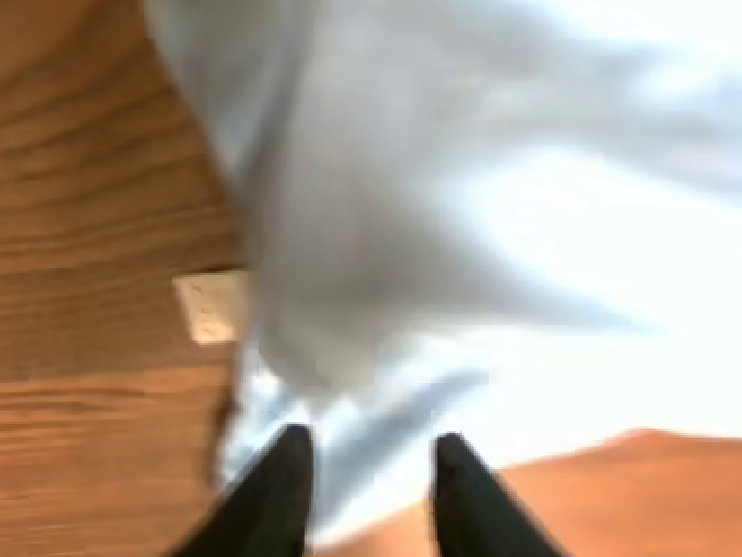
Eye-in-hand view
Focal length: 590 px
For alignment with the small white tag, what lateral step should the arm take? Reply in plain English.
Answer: Something like 5.0 centimetres to the left.
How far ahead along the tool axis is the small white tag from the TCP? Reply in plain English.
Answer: 8.1 centimetres forward.
